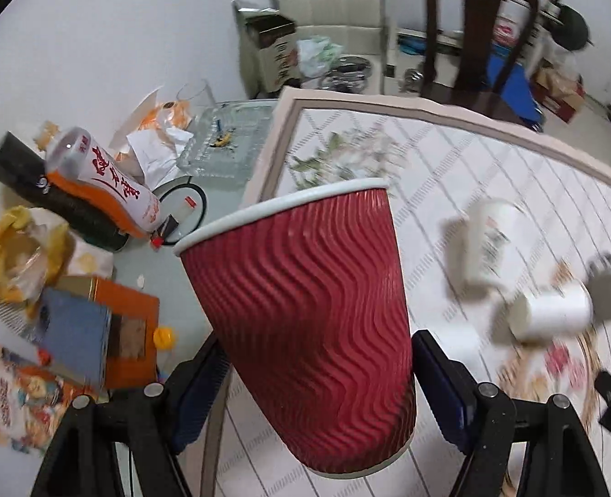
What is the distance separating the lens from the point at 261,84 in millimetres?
799

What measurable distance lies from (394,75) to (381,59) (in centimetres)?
67.0

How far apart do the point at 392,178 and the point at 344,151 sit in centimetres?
7.7

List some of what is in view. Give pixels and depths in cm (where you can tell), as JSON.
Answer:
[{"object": "red ribbed paper cup", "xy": [309, 312], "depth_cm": 7.2}, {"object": "orange-and-white bottle", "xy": [104, 185], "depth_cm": 27.4}, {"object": "yellow bag", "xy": [16, 258]}, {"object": "dark cylinder", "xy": [44, 188]}]

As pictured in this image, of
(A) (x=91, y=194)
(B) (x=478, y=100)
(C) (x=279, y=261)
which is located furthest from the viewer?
(B) (x=478, y=100)

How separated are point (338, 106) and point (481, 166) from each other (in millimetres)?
237

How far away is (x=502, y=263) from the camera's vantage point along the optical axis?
24.2 centimetres

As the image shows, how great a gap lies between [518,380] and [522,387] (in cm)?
1.2

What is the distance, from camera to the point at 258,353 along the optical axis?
0.079 m

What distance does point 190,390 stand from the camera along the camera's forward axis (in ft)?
0.244

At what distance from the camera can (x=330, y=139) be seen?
1.245 feet

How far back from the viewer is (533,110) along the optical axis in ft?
3.139

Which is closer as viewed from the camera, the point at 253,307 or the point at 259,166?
the point at 253,307

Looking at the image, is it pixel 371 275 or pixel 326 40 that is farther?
pixel 326 40

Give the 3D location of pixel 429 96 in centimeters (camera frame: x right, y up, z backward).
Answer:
(44.4, 55.8, -84.0)

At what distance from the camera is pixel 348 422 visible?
0.081 m

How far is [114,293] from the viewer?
26.6 centimetres

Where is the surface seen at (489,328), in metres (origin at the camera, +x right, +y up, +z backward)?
(0.213, -0.092, -0.264)
